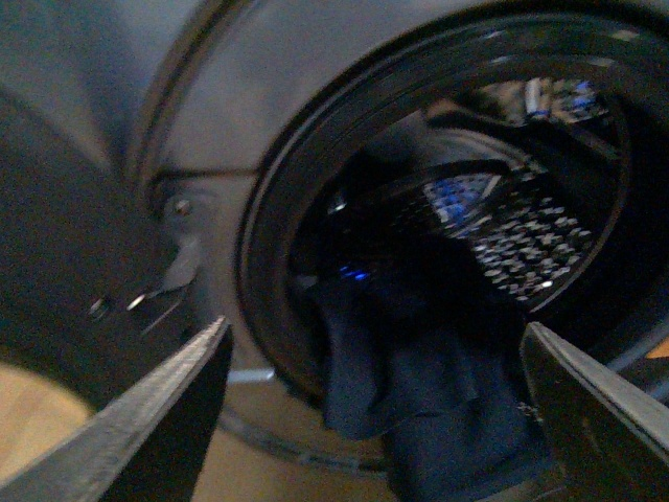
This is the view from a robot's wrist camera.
- Of the point at (159,157) and the point at (259,273), which sits deeper in the scene? Return JSON.
- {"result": "point at (259,273)"}
- Locate the clothes and estimate the distance from the camera (mm). Return JSON.
- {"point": [439, 409], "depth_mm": 384}
